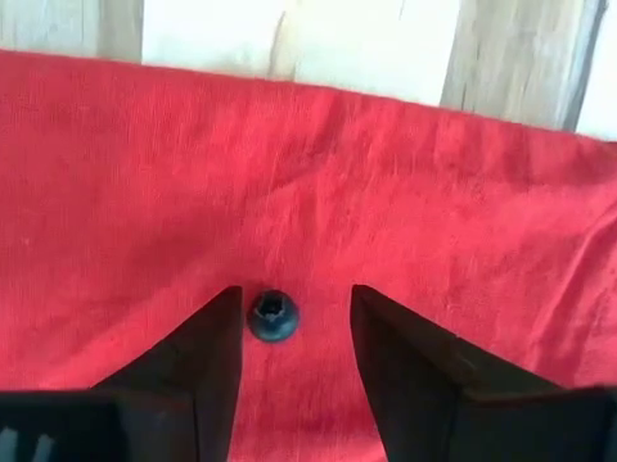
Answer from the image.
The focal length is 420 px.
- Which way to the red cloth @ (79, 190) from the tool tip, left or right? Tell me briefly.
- Should be left.
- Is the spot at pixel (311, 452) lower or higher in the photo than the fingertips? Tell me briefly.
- In the photo, the spot at pixel (311, 452) appears lower than the fingertips.
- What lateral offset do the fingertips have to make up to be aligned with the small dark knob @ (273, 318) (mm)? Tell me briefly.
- About 8 millimeters to the left.
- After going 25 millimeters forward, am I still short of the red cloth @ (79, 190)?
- No.
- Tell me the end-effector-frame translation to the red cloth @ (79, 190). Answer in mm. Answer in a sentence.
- It's 61 millimeters to the left, 26 millimeters up and 14 millimeters forward in the gripper's frame.
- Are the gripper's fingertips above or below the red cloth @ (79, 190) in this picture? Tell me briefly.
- The gripper's fingertips appear below the red cloth @ (79, 190) in the picture.
